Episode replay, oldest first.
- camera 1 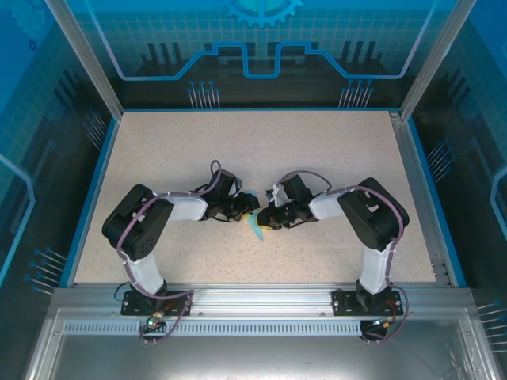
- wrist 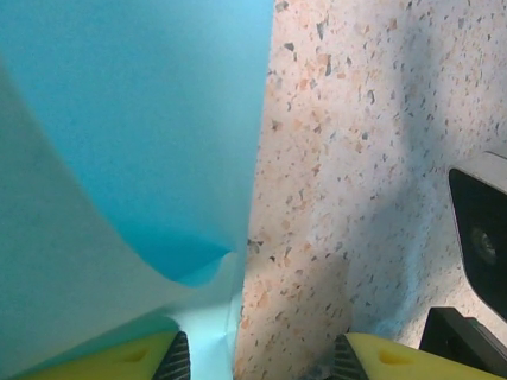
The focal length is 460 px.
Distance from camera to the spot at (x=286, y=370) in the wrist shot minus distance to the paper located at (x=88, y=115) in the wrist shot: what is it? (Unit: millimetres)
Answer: 64 millimetres
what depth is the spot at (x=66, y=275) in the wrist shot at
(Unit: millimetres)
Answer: 70 millimetres
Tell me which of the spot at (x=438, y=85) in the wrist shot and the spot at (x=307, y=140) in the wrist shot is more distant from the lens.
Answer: The spot at (x=438, y=85) in the wrist shot
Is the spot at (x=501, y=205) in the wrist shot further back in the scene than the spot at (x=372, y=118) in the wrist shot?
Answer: No
